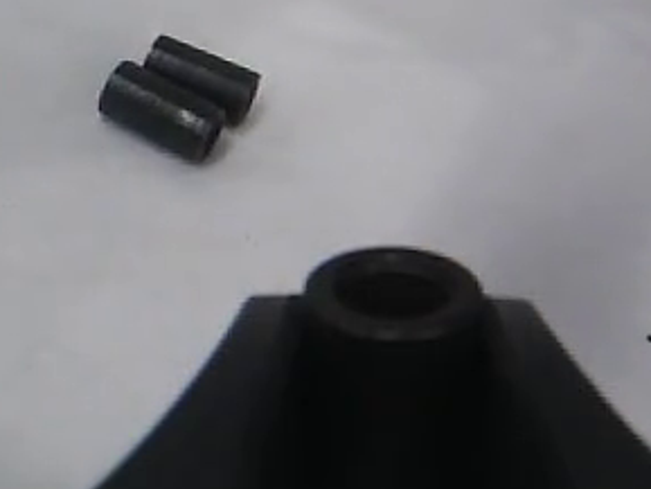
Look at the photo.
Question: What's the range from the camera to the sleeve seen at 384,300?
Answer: About 4.6 in.

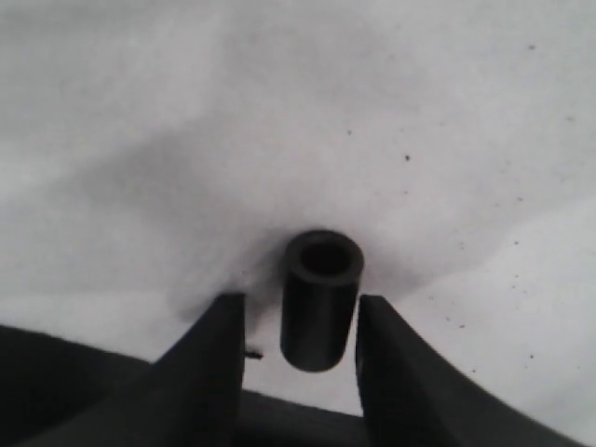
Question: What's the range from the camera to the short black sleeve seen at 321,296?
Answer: About 4.0 in.

